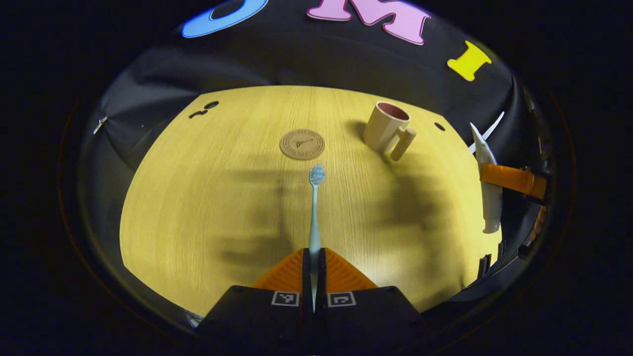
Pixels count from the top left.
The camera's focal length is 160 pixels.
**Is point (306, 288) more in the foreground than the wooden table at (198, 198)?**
Yes

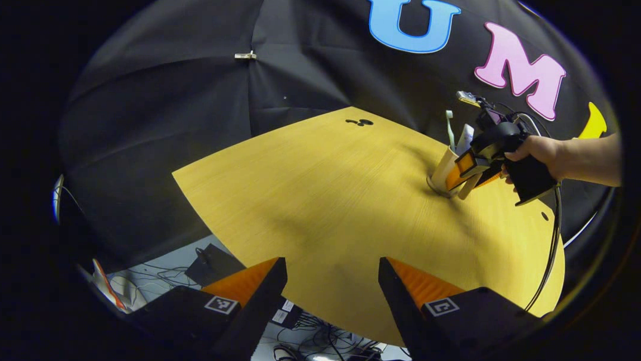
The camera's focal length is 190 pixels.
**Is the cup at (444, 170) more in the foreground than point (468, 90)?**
Yes

